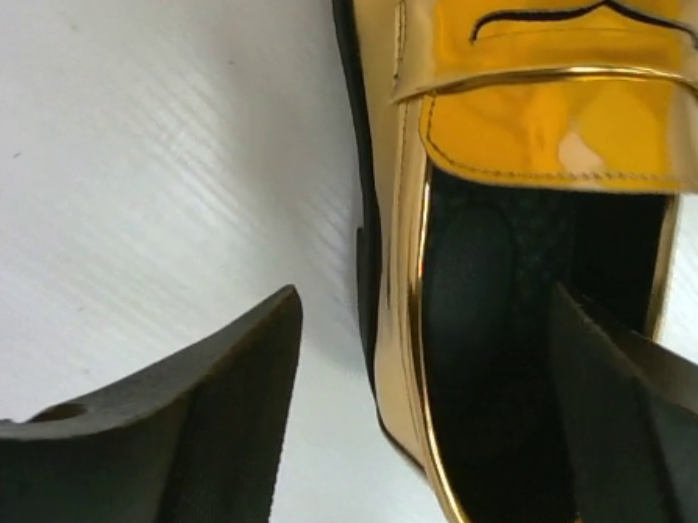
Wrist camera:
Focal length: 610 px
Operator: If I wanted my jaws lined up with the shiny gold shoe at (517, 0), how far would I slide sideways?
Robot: 24 millimetres right
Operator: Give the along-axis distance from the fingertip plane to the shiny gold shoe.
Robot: 56 millimetres
